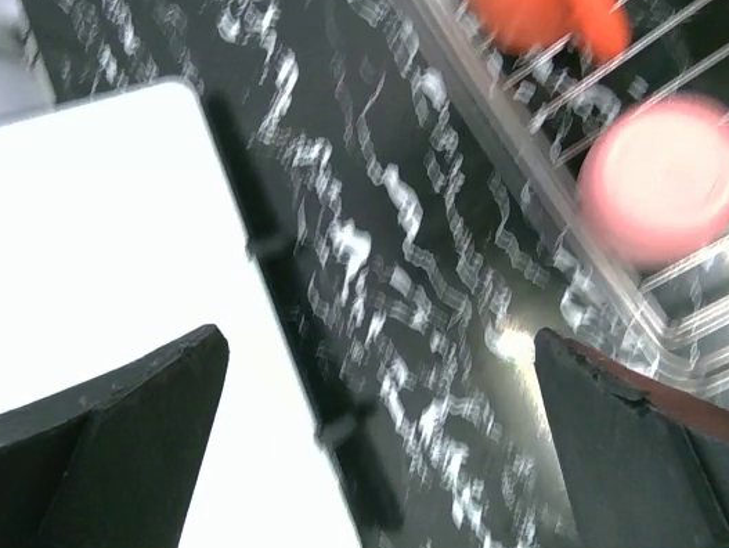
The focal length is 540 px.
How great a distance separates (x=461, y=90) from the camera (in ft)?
1.211

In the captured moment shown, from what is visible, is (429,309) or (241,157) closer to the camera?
(429,309)

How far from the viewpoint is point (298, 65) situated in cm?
42.5

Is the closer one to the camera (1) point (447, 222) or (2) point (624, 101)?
(2) point (624, 101)

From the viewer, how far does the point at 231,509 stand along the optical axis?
37.7cm

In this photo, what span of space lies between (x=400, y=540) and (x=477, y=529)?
62 mm

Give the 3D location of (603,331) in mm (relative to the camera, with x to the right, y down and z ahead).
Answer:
(152, 36, 336)

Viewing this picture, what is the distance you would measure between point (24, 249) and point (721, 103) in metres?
0.477

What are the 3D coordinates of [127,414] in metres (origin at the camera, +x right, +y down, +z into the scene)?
(-0.040, 0.024, 0.093)

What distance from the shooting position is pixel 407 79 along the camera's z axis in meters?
0.386

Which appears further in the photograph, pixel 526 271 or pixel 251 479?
pixel 251 479

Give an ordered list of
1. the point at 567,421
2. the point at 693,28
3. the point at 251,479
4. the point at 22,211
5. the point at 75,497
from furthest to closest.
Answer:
the point at 22,211, the point at 251,479, the point at 693,28, the point at 567,421, the point at 75,497

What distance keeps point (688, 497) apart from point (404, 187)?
13.02 inches

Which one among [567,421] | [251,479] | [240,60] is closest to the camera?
[567,421]

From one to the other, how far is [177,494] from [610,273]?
0.963ft

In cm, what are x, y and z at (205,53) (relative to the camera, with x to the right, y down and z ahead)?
(-13.7, -19.0, 46.5)

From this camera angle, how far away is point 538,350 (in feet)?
0.474

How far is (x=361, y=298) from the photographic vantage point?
40.9 centimetres

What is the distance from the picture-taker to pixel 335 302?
0.419m

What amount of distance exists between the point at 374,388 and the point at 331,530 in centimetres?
10.2

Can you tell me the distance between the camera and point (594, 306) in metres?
0.338

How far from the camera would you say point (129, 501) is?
9.5cm

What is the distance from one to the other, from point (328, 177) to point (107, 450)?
13.63 inches
